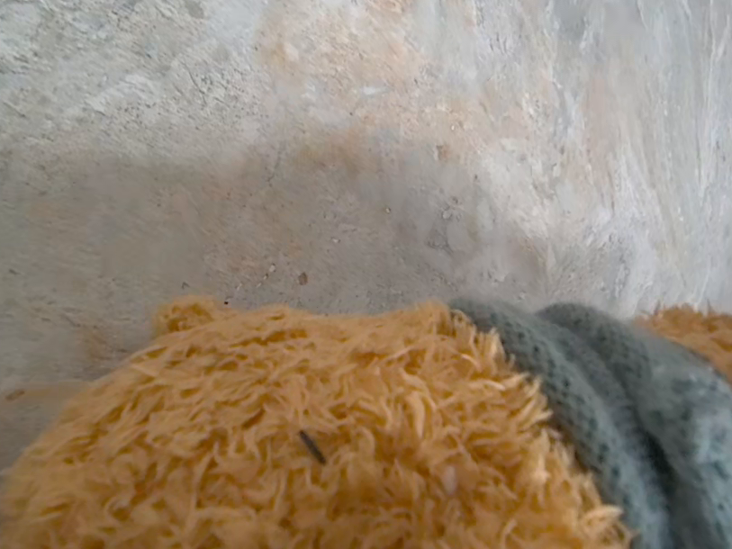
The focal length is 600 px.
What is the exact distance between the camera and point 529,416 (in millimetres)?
88

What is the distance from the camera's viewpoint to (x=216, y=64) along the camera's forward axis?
179 millimetres

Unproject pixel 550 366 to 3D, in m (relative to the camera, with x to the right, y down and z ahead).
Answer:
(0.028, 0.014, 0.093)

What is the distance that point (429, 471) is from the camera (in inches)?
3.34

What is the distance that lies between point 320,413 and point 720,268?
1.455 feet

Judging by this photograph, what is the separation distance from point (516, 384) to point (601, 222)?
266 mm

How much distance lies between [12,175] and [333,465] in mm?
106

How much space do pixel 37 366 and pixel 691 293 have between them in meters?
0.399

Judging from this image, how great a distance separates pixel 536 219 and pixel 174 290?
7.25 inches

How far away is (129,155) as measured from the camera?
0.522 ft

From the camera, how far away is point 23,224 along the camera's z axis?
14.1 centimetres

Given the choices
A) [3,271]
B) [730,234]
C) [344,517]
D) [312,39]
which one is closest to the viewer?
[344,517]

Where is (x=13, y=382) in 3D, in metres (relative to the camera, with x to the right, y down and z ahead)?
(-0.082, 0.024, 0.136)

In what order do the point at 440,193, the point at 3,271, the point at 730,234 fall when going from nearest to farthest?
1. the point at 3,271
2. the point at 440,193
3. the point at 730,234

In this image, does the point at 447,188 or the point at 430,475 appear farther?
the point at 447,188

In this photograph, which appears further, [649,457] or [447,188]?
[447,188]

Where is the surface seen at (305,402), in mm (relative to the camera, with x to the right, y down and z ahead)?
(-10, 19, 94)

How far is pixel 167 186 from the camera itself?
0.166 m

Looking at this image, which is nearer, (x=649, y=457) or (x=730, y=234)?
(x=649, y=457)

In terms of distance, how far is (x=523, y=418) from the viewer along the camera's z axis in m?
0.088

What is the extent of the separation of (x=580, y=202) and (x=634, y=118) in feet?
0.285

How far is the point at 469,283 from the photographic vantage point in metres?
0.252

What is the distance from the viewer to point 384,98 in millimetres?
225
